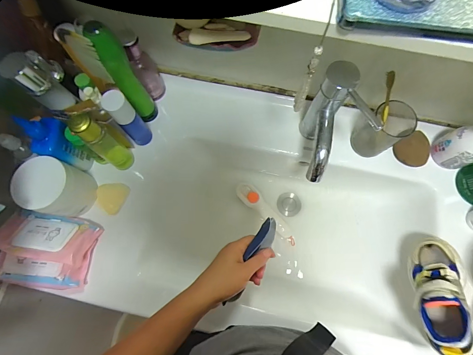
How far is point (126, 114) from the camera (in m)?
0.471
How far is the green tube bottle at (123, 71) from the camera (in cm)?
46.9
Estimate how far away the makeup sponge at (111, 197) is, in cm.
52.5
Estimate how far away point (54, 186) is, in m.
0.438
